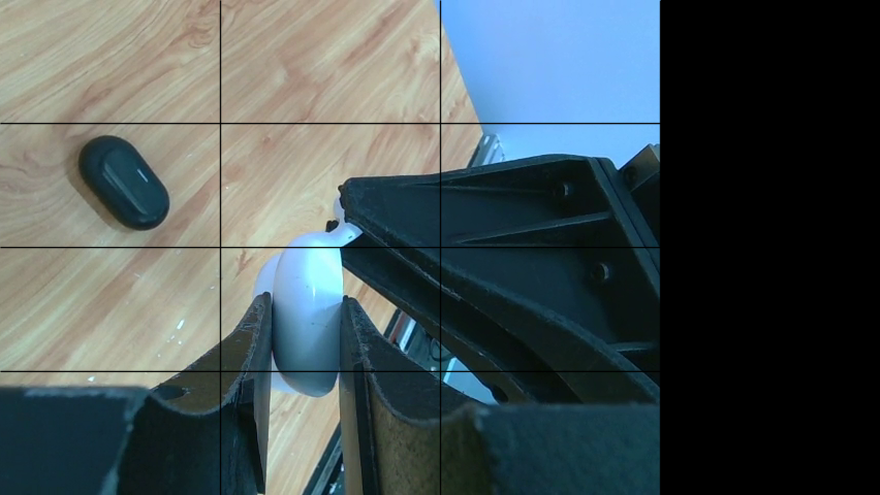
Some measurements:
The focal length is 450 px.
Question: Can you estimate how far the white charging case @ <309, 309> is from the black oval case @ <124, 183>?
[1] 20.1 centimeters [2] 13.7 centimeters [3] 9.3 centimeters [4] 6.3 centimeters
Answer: [1] 20.1 centimeters

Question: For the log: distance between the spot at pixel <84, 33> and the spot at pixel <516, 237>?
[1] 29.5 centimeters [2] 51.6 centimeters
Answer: [1] 29.5 centimeters

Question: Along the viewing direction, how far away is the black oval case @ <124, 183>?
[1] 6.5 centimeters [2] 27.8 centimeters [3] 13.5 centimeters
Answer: [2] 27.8 centimeters

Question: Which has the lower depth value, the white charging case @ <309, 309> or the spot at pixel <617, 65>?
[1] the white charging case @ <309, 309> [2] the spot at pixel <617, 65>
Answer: [1] the white charging case @ <309, 309>

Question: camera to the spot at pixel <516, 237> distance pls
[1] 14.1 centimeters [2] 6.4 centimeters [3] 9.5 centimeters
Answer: [1] 14.1 centimeters

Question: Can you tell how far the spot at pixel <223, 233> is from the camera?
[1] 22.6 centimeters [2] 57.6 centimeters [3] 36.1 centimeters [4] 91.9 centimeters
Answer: [3] 36.1 centimeters

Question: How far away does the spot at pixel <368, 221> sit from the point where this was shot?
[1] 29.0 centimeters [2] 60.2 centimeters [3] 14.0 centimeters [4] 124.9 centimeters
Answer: [3] 14.0 centimeters

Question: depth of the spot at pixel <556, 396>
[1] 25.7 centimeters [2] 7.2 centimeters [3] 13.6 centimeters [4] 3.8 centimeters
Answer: [3] 13.6 centimeters

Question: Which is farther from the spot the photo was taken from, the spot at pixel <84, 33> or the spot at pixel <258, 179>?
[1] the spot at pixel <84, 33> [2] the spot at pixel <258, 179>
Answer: [2] the spot at pixel <258, 179>

